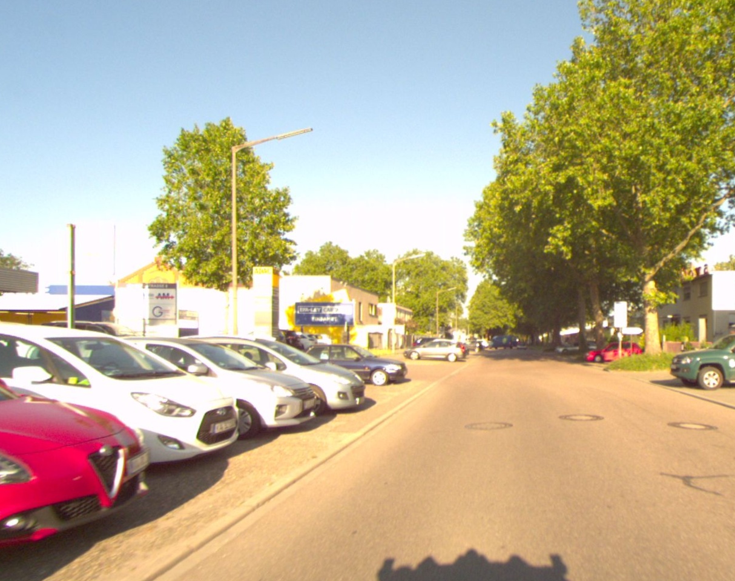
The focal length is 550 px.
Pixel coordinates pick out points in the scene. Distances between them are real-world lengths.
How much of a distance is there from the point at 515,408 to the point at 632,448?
16.9 feet

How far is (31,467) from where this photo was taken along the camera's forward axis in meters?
4.36

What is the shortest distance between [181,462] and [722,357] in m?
15.2

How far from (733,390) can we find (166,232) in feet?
108

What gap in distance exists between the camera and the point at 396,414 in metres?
12.1

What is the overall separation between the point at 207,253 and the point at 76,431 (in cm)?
3345

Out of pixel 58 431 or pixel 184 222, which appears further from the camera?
pixel 184 222

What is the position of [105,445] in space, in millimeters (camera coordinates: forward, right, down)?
(5124, -2066, 1308)

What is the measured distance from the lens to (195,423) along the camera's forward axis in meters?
6.70

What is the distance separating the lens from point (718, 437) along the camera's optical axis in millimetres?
8453

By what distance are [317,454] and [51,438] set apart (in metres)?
3.94

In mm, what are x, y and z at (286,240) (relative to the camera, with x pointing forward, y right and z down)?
(39099, -4711, -3121)

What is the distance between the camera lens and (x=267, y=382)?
9.23m

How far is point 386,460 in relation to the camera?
776cm

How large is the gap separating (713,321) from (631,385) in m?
35.9

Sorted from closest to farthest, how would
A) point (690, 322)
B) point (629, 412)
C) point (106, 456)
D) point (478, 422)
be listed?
point (106, 456) < point (478, 422) < point (629, 412) < point (690, 322)

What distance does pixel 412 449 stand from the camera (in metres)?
8.37

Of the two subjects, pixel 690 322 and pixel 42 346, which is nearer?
pixel 42 346

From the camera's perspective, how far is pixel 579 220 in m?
24.5

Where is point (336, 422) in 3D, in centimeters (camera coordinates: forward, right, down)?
(1118, -51, 262)

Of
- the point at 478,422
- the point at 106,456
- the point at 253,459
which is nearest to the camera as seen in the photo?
the point at 106,456

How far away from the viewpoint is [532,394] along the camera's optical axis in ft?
51.5

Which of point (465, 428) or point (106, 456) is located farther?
point (465, 428)
